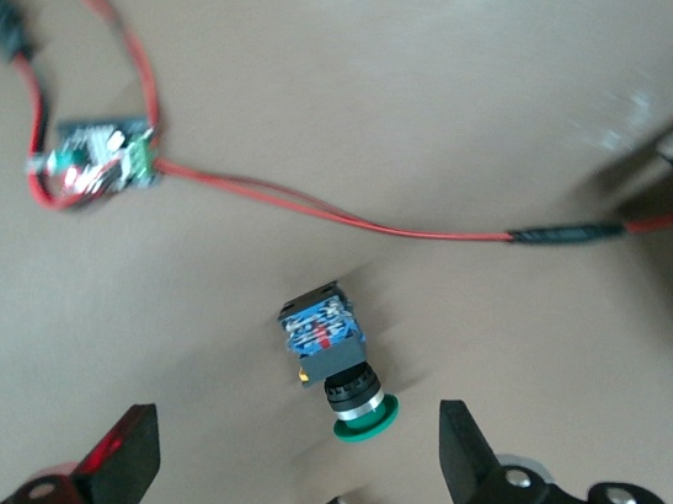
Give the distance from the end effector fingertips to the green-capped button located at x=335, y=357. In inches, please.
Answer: Approximately 3.1 in
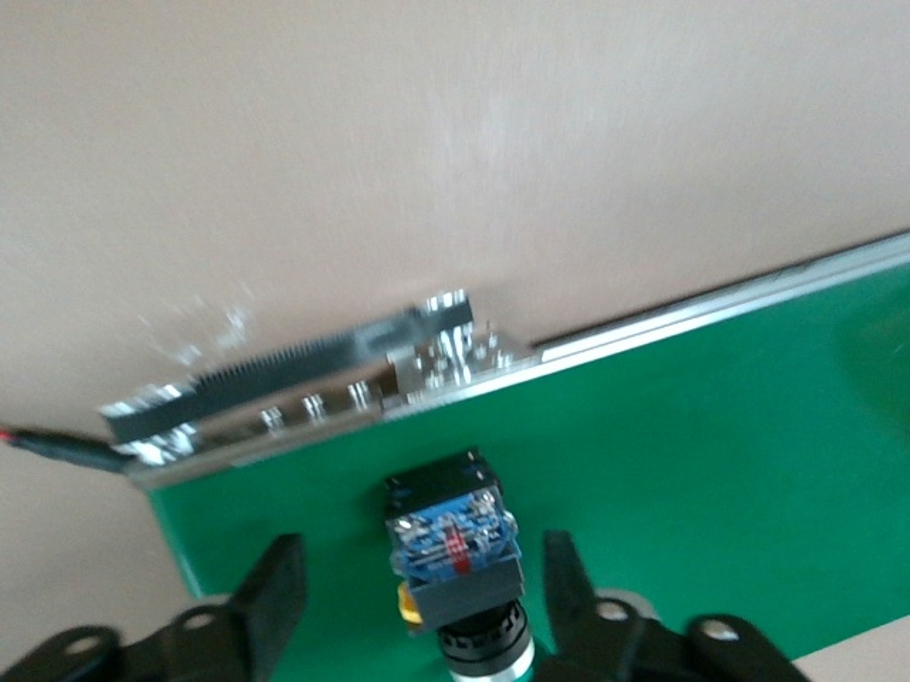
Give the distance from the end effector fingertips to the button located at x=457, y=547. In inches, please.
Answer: Approximately 0.4 in
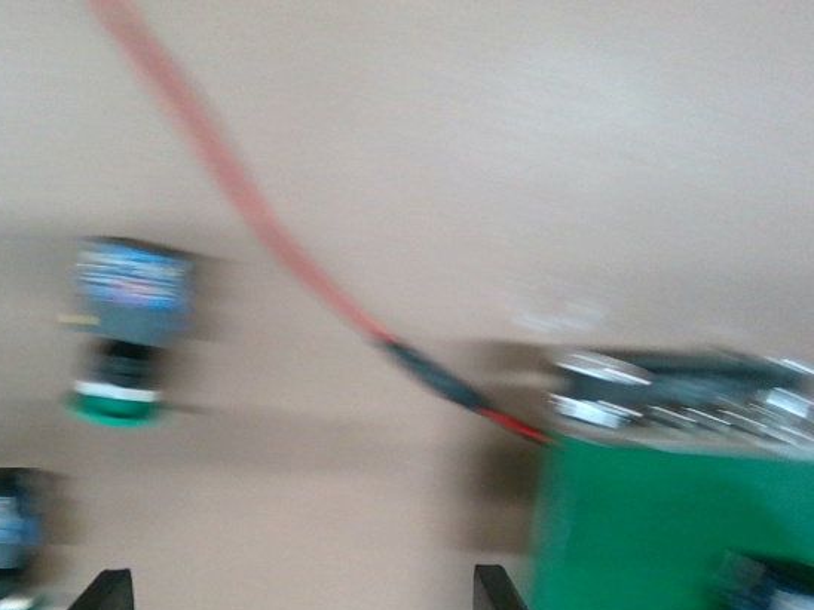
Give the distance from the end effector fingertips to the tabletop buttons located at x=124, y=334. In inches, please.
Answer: Approximately 5.3 in
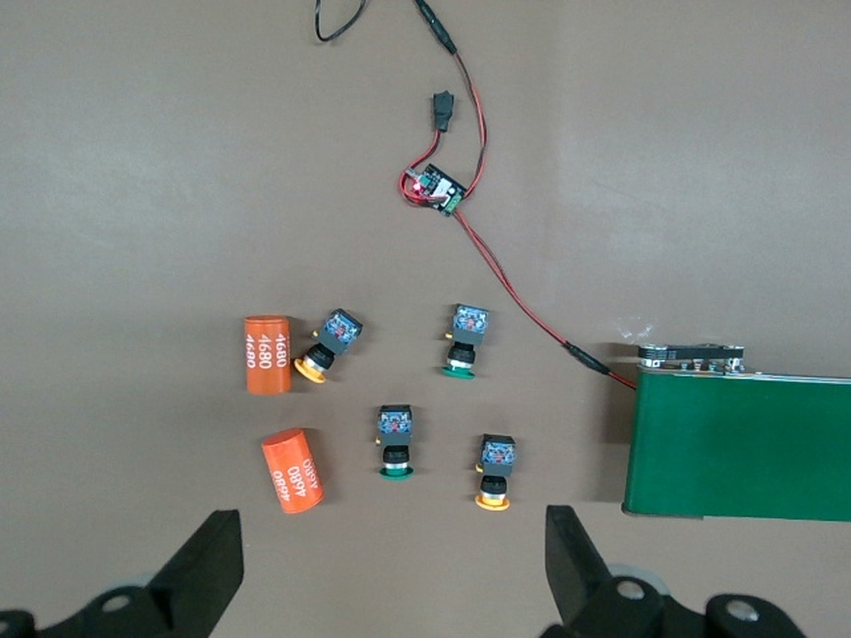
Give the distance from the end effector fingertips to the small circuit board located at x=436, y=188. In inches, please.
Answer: Approximately 16.9 in
